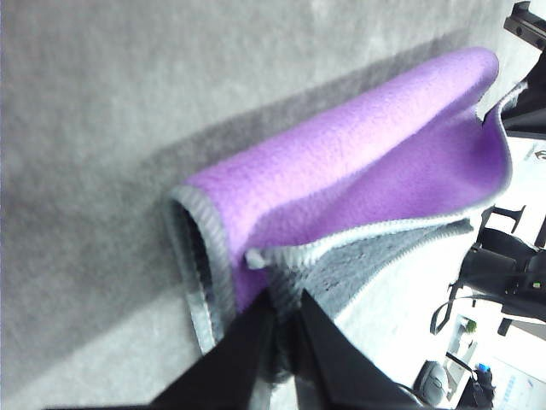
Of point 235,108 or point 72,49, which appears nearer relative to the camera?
point 72,49

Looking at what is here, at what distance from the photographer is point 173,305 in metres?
0.12

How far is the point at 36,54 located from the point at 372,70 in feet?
0.44

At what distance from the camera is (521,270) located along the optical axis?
548 mm

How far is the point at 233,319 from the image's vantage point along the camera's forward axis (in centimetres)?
10.7

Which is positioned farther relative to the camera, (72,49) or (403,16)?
(403,16)

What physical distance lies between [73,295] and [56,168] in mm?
32

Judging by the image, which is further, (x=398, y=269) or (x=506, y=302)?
(x=506, y=302)

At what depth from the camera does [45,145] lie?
0.08 metres

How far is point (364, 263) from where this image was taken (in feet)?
0.50

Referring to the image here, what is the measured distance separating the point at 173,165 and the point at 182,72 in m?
0.02

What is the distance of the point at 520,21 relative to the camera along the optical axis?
0.29m

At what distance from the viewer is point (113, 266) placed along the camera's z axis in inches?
3.97

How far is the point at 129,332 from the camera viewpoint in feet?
0.37

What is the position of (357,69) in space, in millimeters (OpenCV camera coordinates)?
(30, -56, 160)

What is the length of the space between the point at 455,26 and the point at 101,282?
232mm

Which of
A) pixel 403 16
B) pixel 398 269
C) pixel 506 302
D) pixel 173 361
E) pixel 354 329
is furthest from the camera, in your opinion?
pixel 506 302

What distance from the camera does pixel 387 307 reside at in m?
0.33

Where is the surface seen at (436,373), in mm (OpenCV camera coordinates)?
(243, 271, 623)

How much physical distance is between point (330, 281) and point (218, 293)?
1.99 inches

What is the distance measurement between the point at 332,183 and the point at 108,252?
74 millimetres

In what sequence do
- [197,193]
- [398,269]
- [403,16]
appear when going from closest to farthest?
[197,193], [403,16], [398,269]

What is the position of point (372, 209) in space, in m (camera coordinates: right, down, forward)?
(0.036, 0.002, 0.156)
